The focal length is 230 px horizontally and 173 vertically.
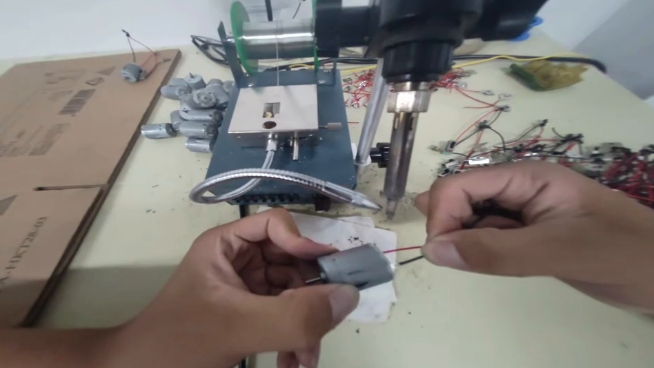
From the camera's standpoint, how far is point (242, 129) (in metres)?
0.151

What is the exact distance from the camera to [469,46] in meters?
0.336

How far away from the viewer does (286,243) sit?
4.84 inches

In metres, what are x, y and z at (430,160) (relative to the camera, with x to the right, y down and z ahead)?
(0.109, -0.034, 0.252)

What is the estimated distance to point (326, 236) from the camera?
0.652 feet

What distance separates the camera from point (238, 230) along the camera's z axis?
0.126m

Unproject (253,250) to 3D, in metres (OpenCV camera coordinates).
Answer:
(-0.044, 0.051, 0.133)

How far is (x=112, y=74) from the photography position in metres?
0.313

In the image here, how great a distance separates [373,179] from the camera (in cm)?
24.0

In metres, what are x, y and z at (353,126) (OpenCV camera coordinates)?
(0.032, -0.093, 0.274)

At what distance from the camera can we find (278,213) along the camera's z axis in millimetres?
132

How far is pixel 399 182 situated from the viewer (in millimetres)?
91
